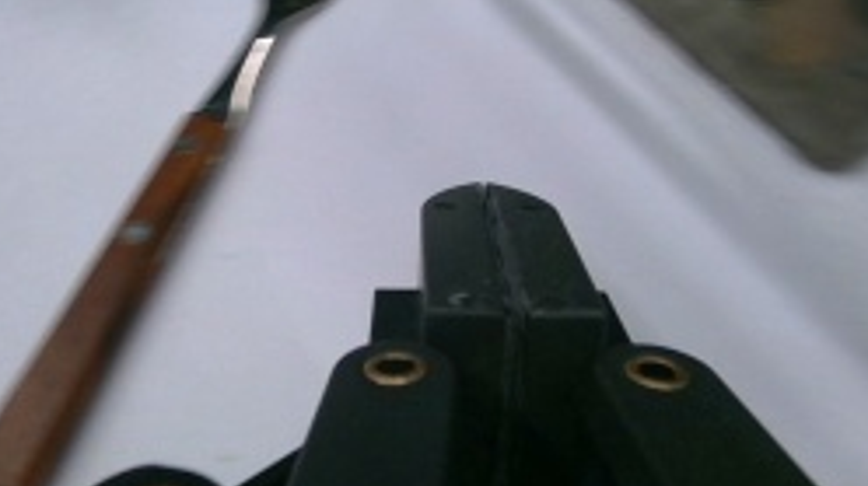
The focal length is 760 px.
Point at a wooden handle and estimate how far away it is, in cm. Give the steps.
Position in the image: (33, 428)
Opposite edges: (77, 289), (132, 320)
Span in pixels = sqrt((132 - 77)^2 + (320 - 289)^2) = 63 px
Physical span: about 1.4 cm
Depth = focal length * physical span / span in pixels = 760 * 1.4 / 63 = 16.9 cm
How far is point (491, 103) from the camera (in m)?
0.205
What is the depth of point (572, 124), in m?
0.199
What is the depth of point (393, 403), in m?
0.065
